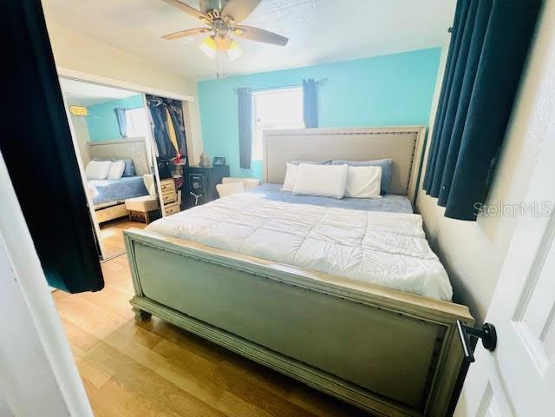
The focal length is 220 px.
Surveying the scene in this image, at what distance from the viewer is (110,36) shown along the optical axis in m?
2.33

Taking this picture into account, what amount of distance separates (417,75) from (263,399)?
3.36 metres

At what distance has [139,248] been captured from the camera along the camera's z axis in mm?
1516

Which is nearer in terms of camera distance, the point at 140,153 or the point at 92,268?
the point at 92,268

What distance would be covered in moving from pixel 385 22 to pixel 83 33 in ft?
9.64

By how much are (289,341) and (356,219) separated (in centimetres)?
90

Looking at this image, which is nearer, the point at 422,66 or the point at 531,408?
the point at 531,408

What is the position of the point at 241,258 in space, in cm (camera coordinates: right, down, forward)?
(-19, 26, 118)

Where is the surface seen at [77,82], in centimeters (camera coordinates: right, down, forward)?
(-210, -133, 234)

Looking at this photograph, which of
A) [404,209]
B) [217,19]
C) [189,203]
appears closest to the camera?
[217,19]

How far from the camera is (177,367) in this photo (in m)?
1.33

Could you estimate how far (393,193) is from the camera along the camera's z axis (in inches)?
105

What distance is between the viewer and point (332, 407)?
1.14 metres

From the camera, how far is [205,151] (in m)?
4.20

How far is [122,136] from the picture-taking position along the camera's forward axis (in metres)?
3.18

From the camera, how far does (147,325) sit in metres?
1.64

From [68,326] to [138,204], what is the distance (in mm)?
2150

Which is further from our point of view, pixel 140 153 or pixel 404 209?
pixel 140 153

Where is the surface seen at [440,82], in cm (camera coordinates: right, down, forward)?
(167, -129, 229)

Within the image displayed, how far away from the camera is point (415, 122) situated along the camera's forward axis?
2.71 m

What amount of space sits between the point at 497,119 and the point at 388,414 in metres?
1.26

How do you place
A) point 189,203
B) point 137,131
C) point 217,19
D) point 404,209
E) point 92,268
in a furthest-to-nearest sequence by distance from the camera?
1. point 189,203
2. point 137,131
3. point 404,209
4. point 217,19
5. point 92,268

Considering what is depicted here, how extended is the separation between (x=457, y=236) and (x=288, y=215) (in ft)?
3.26
